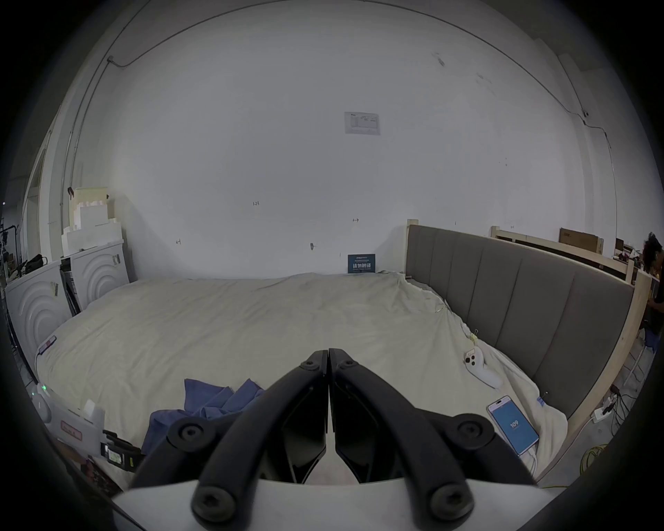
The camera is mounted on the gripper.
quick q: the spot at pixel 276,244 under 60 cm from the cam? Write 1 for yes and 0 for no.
0
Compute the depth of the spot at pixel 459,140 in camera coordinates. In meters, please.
Close to 1.045 m.
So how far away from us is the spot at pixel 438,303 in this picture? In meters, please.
0.672 m from the camera.
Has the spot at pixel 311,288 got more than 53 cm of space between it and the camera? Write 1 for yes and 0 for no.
1
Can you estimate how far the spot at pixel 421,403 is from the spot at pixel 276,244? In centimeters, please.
About 109.6 cm apart.
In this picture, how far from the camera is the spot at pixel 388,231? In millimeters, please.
Approximately 1201 mm.
